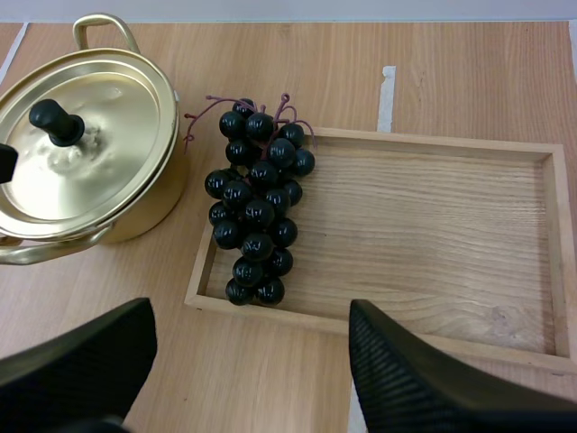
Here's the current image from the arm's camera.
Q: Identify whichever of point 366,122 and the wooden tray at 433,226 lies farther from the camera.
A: point 366,122
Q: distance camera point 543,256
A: about 25 cm
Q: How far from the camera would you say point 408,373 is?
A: about 7 cm
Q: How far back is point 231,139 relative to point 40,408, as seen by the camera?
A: about 20 cm
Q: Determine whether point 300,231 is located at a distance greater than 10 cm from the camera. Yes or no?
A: yes
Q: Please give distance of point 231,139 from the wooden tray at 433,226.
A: about 17 cm
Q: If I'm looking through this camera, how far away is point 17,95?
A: about 29 cm
